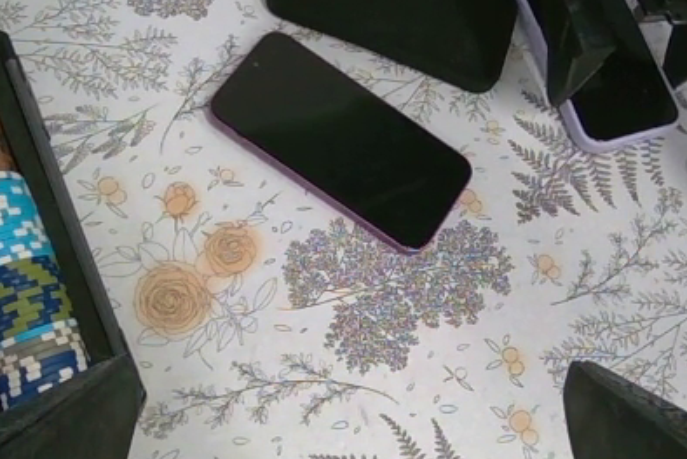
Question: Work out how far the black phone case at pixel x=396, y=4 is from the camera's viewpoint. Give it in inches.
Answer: 18.3 in

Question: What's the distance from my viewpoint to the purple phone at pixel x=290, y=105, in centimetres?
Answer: 42.7 cm

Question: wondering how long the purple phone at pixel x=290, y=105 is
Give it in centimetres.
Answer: 14.6 cm

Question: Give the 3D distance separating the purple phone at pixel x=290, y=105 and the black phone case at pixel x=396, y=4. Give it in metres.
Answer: 0.103 m

